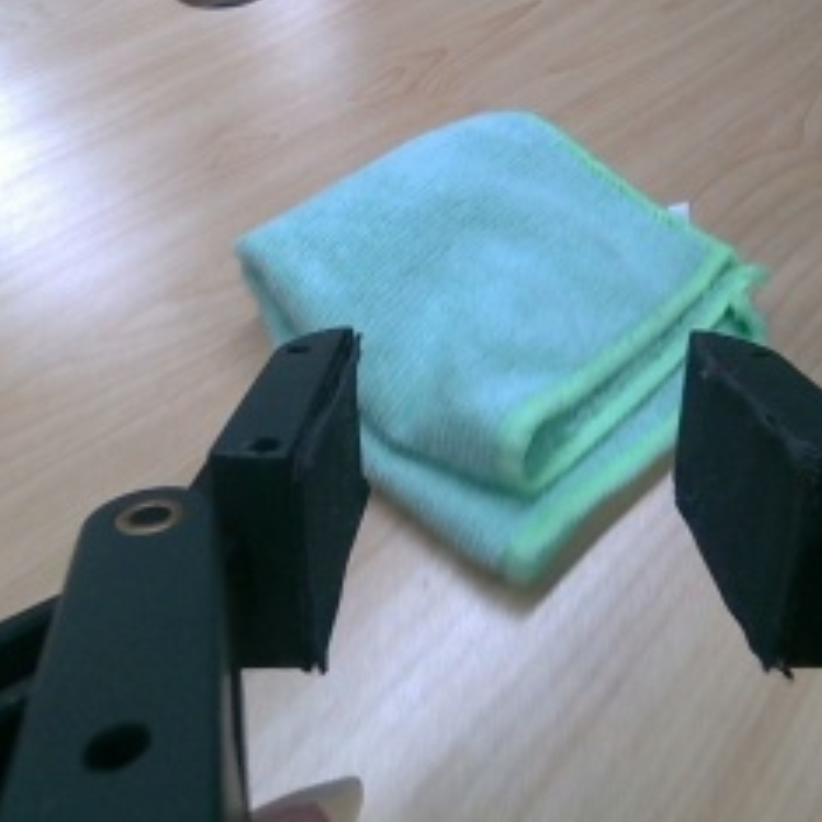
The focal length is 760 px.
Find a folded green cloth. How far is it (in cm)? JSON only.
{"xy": [515, 334], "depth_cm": 19.8}
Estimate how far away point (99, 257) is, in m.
0.26
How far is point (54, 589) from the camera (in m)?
0.18
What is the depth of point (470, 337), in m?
0.20
